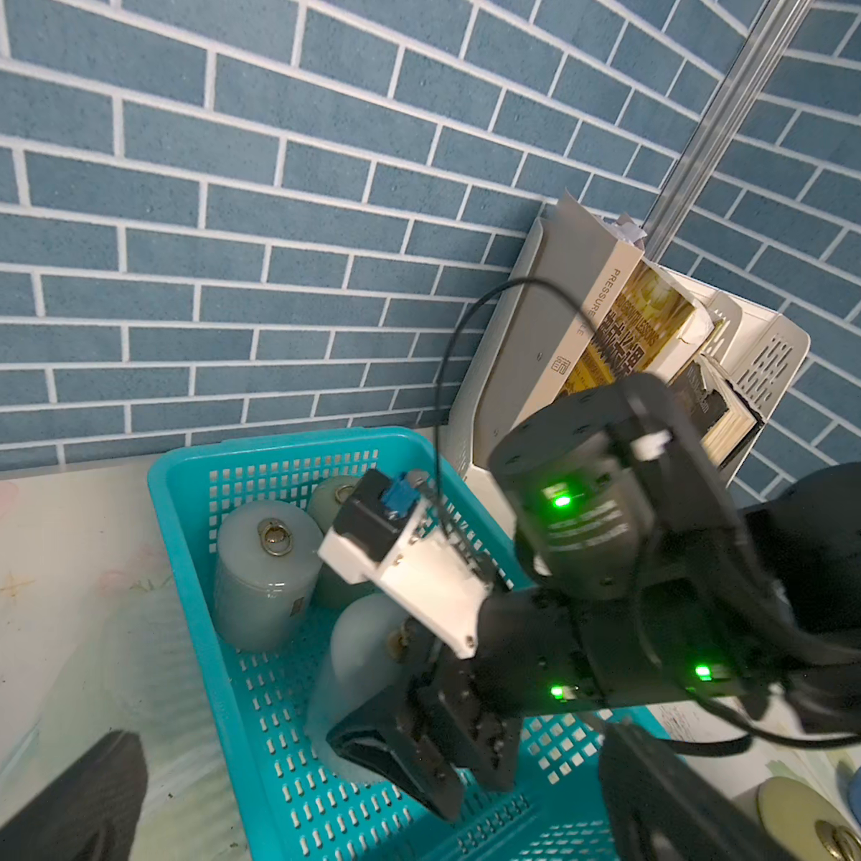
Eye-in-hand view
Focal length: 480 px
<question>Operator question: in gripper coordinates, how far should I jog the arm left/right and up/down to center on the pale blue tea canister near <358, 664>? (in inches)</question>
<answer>0.3 left / 5.2 down</answer>
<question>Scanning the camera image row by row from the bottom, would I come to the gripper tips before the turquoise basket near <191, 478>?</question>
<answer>Yes</answer>
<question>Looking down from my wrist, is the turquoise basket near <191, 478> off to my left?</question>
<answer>Yes</answer>
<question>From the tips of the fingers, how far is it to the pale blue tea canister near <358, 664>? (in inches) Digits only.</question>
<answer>7.4</answer>
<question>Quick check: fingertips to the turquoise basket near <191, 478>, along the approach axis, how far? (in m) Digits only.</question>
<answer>0.268</answer>
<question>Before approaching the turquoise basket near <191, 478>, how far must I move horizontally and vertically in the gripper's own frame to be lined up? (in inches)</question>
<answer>5.5 left / 3.7 down</answer>
